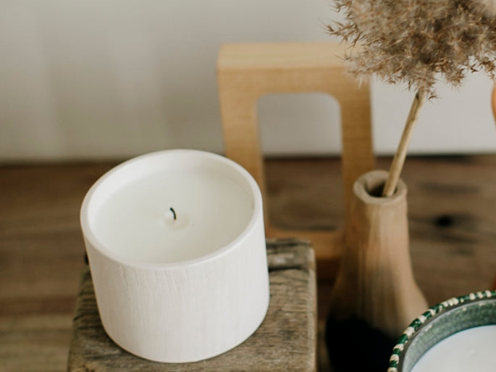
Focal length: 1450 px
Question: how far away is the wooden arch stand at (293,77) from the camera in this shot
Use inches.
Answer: approximately 33.8 in

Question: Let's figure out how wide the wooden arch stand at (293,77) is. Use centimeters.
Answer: approximately 9.2 cm

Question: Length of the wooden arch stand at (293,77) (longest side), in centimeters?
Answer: approximately 14.3 cm

